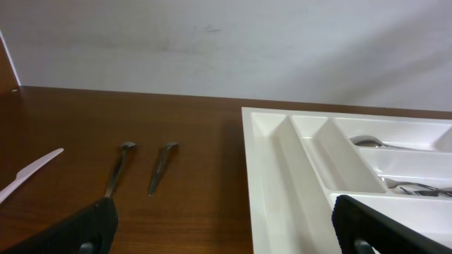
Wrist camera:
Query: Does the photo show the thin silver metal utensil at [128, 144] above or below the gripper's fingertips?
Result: above
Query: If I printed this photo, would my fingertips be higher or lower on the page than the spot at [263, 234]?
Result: higher
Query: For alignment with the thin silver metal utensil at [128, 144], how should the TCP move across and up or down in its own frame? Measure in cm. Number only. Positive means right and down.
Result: -17.7, 13.7
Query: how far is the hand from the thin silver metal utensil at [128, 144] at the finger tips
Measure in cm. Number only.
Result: 36.1
